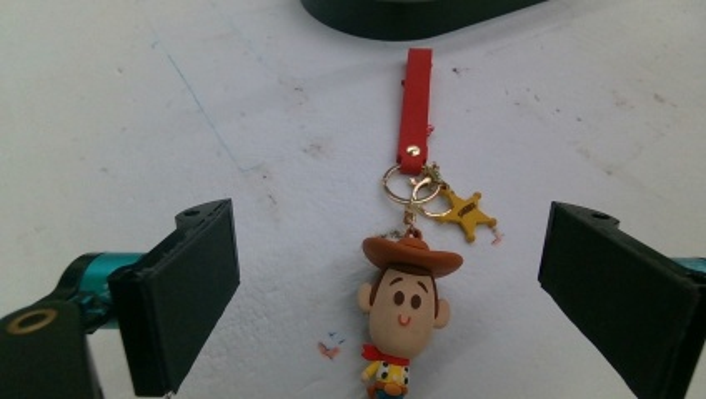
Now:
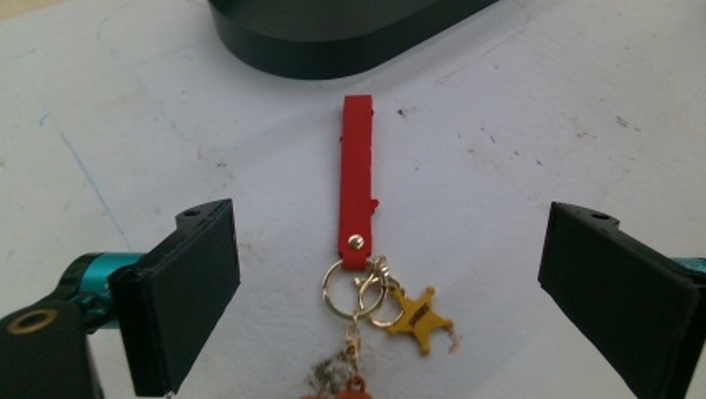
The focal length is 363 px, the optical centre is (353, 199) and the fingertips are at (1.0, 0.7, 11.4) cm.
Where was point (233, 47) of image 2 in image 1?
[312, 9]
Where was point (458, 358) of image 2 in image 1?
[500, 250]
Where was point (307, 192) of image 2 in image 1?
[371, 116]
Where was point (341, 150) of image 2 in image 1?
[403, 89]
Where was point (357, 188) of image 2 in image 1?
[416, 114]
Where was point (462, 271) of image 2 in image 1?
[506, 186]
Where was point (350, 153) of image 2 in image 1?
[411, 89]
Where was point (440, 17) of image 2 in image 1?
[495, 3]
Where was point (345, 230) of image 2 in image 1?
[404, 142]
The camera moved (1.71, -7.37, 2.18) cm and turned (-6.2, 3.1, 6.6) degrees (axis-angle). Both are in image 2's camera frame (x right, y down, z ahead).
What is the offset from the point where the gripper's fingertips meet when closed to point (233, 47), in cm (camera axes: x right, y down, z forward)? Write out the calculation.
In image 1: (312, 9)
Lens distortion: small
Corrected for the turn = (312, 9) rotated by (6.2, -3.1, -6.6) degrees = (263, -39)
Parallax in y = -39 − 47 = -86 px
Pixels from centre = -39 − 199 = -238 px
Depth = (focal length × move down − pixels from centre × move ahead) / parallax = (363 × (-7.37) − (-238) × 2.18) / (-86) = (-2675.31 − (-518.84)) / (-86) = -2156.47 / (-86) = 25.1 cm
Right of the camera = (x − centre x) × depth / focal length = (233 − 353) × 25.1 / 363 = -8.3 cm
Down from the camera = (y − centre y) × depth / focal length = (47 − 199) × 25.1 / 363 = -10.5 cm
From the fingertips = (right, down, depth) − fingertips = (-8.3, -10.5, 25.1) − (1.0, 0.7, 11.4) = (-9.3, -11.2, 13.7) cm
If I closed now, would that point be between the fingertips? no
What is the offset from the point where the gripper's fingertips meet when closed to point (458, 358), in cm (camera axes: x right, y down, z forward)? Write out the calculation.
In image 1: (500, 250)
Lens distortion: small
Corrected for the turn = (500, 250) rotated by (6.2, -3.1, -6.6) degrees = (479, 194)
Parallax in y = 194 − 358 = -164 px
Pixels from centre = 194 − 199 = -5 px
Depth = (focal length × move down − pixels from centre × move ahead) / parallax = (363 × (-7.37) − (-5) × 2.18) / (-164) = (-2675.31 − (-10.9)) / (-164) = -2664.41 / (-164) = 16.2 cm
Right of the camera = (x − centre x) × depth / focal length = (458 − 353) × 16.2 / 363 = 4.7 cm
Down from the camera = (y − centre y) × depth / focal length = (358 − 199) × 16.2 / 363 = 7.1 cm
From the fingertips = (right, down, depth) − fingertips = (4.7, 7.1, 16.2) − (1.0, 0.7, 11.4) = (3.7, 6.4, 4.8) cm
If I closed now, would that point be between the fingertips? no
